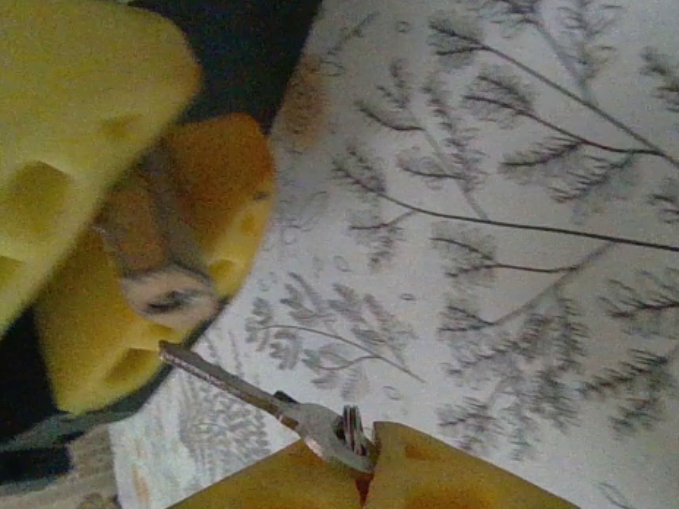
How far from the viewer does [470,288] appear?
115 millimetres

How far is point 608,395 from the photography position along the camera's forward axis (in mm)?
91

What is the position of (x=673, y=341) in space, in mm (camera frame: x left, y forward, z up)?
(-48, 80, -12)

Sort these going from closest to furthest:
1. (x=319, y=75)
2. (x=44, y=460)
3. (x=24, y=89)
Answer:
1. (x=24, y=89)
2. (x=44, y=460)
3. (x=319, y=75)

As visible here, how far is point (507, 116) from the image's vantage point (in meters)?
0.101

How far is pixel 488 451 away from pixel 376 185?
0.065m

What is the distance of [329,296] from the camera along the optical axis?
16.7cm

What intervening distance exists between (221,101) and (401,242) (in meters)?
0.066

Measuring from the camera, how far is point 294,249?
0.182 meters

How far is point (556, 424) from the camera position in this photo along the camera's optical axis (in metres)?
0.101

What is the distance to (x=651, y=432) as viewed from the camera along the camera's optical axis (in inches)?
3.35

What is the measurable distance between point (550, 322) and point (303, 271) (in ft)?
0.307

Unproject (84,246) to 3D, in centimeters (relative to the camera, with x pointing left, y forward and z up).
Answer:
(4.9, 11.0, 0.2)

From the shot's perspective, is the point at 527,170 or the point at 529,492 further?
the point at 527,170

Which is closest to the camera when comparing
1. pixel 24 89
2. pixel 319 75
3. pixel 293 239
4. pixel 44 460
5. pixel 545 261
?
pixel 24 89

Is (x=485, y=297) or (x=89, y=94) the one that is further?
(x=485, y=297)

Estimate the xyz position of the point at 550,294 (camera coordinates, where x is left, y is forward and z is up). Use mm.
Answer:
(-37, 98, -7)

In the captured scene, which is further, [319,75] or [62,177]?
[319,75]

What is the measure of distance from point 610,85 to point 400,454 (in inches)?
2.45

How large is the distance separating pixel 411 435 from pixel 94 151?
0.200ft

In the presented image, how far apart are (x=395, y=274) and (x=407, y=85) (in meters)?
0.044

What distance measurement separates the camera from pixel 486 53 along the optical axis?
0.339ft

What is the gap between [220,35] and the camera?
0.142 m
